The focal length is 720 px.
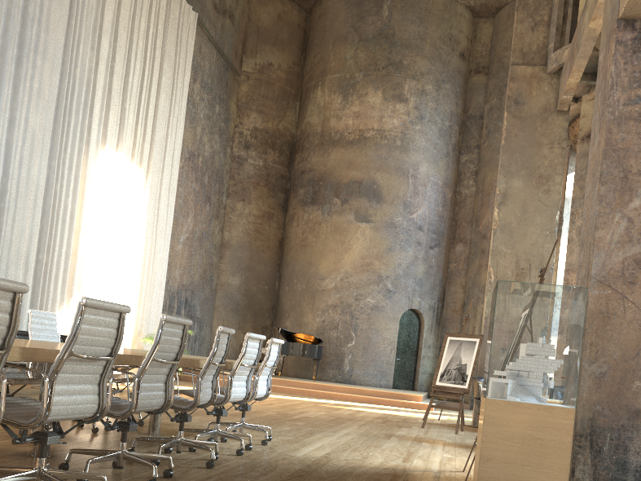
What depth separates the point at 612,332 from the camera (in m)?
5.64

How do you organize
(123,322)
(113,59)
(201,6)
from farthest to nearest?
(201,6)
(113,59)
(123,322)

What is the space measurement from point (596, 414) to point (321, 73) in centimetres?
1735

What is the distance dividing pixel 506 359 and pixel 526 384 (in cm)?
3052

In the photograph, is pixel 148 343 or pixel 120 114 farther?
pixel 148 343

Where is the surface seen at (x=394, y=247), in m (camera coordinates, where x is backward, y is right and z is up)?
(-19.93, 2.04, -0.21)

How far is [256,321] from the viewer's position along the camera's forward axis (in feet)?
69.6

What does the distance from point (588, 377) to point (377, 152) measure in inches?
595

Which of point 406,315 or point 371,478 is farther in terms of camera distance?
point 406,315

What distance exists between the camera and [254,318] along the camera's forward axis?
21.1 meters

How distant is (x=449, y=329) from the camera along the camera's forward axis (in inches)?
824

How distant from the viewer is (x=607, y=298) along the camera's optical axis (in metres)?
5.70

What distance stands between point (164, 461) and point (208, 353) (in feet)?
50.9

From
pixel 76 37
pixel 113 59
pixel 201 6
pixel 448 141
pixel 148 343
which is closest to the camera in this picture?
pixel 76 37

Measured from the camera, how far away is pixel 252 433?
24.7 ft

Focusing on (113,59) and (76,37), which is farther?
(113,59)

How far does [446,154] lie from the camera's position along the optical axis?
21.1m

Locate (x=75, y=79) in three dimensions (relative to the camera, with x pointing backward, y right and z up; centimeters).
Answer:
(-1265, -417, 270)

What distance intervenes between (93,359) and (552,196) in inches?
426

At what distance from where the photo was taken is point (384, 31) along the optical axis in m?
20.9

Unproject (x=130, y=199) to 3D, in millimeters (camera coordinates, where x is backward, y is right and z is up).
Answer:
(-14795, -3860, 818)

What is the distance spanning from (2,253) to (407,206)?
467 inches

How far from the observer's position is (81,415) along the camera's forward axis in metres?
3.51
